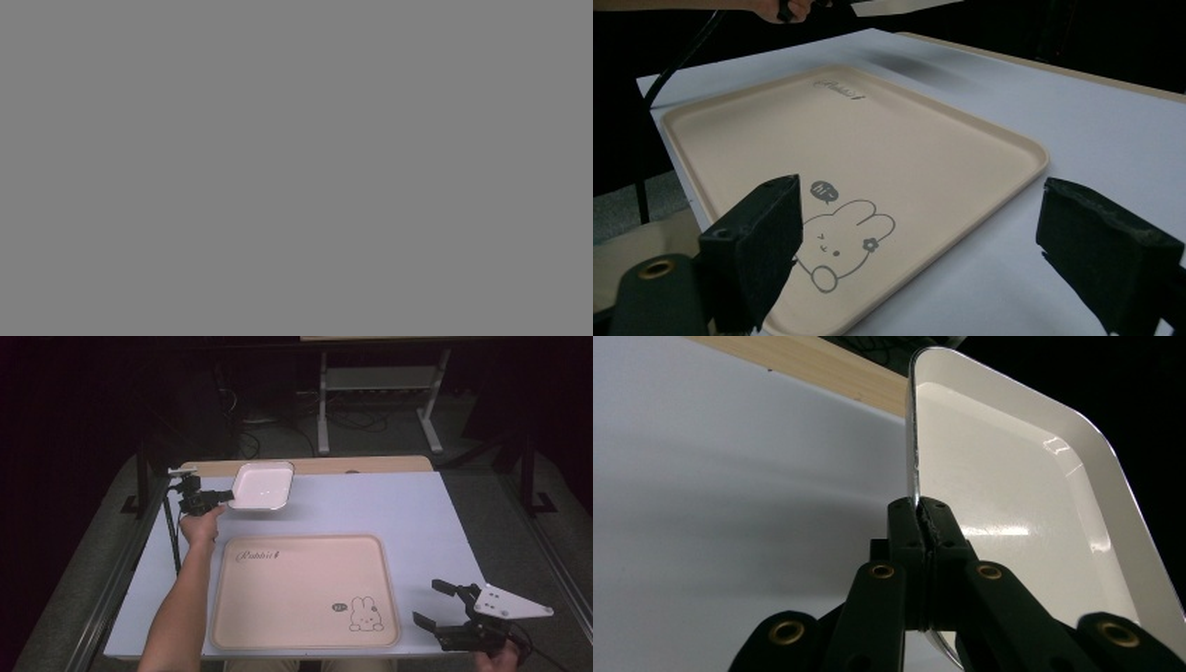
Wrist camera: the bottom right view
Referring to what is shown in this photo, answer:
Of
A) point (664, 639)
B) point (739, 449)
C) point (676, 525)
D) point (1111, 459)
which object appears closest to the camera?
point (664, 639)

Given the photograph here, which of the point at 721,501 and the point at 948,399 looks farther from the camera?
the point at 948,399

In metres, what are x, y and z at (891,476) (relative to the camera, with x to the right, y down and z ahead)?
(0.002, -0.024, 0.261)

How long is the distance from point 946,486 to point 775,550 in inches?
4.16

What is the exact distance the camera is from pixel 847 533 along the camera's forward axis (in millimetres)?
212

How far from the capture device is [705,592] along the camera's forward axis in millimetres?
150

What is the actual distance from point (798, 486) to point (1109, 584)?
214mm

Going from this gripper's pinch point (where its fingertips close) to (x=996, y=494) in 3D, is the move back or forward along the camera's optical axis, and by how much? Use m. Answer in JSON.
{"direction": "forward", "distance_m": 0.065}

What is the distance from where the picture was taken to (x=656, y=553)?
5.73 inches

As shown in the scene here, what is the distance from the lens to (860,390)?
31.2 centimetres

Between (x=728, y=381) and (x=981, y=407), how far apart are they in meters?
0.175

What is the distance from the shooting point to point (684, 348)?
19.9cm

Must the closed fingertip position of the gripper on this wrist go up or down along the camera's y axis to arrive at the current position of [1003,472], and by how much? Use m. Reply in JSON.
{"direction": "up", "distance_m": 0.027}

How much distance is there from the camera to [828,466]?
0.746ft

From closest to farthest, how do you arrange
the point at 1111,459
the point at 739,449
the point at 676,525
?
the point at 676,525 → the point at 739,449 → the point at 1111,459

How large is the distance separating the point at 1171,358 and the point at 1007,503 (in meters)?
1.501

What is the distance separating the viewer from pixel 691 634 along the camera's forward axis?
140 mm

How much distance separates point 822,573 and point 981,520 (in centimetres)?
10.1

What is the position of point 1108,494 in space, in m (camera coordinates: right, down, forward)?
(0.152, -0.007, 0.210)

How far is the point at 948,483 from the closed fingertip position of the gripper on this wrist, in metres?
0.059

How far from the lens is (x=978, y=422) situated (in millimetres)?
201

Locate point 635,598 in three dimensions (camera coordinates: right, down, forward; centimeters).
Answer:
(-11.3, 4.2, 13.4)

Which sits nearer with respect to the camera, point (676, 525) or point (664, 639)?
point (664, 639)

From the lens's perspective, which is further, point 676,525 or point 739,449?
point 739,449

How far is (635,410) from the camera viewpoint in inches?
6.57

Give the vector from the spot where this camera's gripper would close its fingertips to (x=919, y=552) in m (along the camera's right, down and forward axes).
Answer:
(-0.002, 0.005, -0.037)

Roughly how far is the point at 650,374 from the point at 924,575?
0.677 feet
